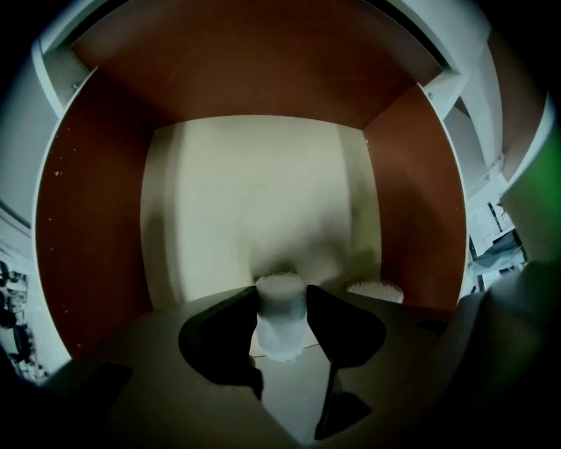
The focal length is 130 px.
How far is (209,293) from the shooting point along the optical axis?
0.353 ft

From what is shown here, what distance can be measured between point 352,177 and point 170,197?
19.3 centimetres

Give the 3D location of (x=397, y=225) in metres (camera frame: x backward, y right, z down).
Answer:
(-0.117, 0.127, 0.002)

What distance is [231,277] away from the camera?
0.112 metres

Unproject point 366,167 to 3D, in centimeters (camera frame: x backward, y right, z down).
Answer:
(-14.0, 10.7, -7.0)

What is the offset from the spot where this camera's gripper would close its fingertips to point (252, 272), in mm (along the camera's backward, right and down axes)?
(-5, -34, -10)

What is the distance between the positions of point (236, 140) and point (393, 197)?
178 mm

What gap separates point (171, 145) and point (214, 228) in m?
0.108

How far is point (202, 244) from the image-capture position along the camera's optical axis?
10.9cm

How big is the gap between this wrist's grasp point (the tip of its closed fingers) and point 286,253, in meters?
0.029

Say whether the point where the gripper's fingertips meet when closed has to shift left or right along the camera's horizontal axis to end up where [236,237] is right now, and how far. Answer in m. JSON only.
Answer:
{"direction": "left", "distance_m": 0.047}

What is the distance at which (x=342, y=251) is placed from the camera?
129 millimetres

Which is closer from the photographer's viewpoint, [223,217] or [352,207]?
[223,217]

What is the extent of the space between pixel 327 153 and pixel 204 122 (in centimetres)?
14.1

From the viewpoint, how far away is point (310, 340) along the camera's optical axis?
0.407ft

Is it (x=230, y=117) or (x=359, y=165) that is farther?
(x=359, y=165)

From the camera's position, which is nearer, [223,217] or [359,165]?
[223,217]

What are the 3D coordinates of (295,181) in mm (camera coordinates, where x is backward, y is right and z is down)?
(-125, 15, -41)

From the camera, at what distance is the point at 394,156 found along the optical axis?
109 millimetres

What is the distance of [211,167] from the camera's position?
113 mm

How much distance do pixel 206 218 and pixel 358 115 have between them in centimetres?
20.5

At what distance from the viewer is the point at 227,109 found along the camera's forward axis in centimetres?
10.8

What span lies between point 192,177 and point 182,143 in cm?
4.6

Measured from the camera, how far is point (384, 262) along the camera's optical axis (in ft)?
0.439
